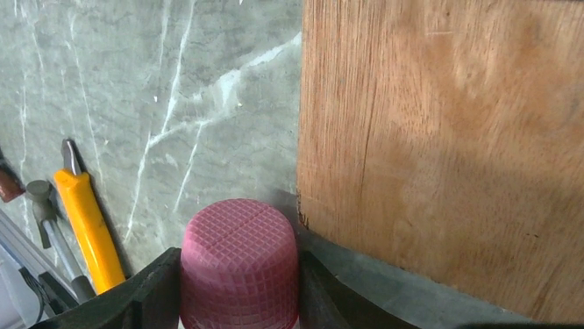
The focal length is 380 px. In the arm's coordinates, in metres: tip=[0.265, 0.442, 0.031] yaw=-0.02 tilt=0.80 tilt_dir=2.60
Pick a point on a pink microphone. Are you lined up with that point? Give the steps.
Pink microphone: pixel (239, 252)
Where the gripper would land if lowered straight down: (250, 250)
Offset right in the image ~ 0.017 m (as if seen from straight overhead; perspective puts the point's pixel left of the landing spot)
Offset up in the image ~ 0.018 m
Image right, in the arm's axes = (cos(yaw), sin(yaw)) = (cos(-0.02), sin(-0.02)) = (1.000, -0.020)
Image up, in the arm's axes = (-sin(yaw), cos(yaw)) = (0.020, 1.000)
Move = offset right * image right + offset up * image up = 0.017 * (1.000, -0.020) + 0.018 * (0.020, 1.000) = (0.017, 0.018) m
New position = tip + move = (0.265, 0.442) + (0.017, 0.018) = (0.282, 0.460) m
Length of the move = sqrt(0.017**2 + 0.018**2) = 0.025 m
Lined up (within 0.02 m)? 0.025 >= 0.02, so no
